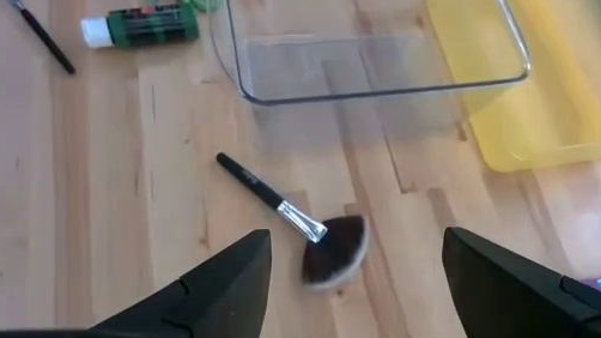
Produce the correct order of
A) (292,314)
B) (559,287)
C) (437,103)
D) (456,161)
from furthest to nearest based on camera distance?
(456,161) > (437,103) > (292,314) > (559,287)

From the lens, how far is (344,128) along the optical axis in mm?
382

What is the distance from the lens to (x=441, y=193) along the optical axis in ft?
1.193

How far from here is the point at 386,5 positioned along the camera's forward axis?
17.80 inches

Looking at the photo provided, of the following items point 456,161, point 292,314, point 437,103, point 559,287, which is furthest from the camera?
point 456,161

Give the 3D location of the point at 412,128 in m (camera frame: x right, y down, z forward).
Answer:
(0.114, -0.040, 0.390)

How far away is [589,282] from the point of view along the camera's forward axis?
337 millimetres

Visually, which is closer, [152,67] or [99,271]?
[99,271]

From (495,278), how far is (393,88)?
35.2cm

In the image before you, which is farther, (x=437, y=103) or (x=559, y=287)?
(x=437, y=103)

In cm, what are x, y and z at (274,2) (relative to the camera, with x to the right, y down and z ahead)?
(-2.7, -18.1, 43.7)

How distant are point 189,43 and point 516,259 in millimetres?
388

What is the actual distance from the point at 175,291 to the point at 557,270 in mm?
385

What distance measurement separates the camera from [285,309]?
312 millimetres

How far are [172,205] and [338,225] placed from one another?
14.1 cm

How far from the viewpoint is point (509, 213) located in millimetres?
361

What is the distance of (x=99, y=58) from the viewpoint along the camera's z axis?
387 millimetres

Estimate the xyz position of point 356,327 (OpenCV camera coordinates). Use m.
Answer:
(0.045, 0.129, 0.310)

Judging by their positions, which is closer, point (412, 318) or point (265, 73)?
point (412, 318)

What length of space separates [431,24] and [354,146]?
0.191 meters

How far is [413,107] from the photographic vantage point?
39.2 cm

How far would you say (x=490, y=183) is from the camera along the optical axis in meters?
0.372

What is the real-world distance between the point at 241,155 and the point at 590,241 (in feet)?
1.140
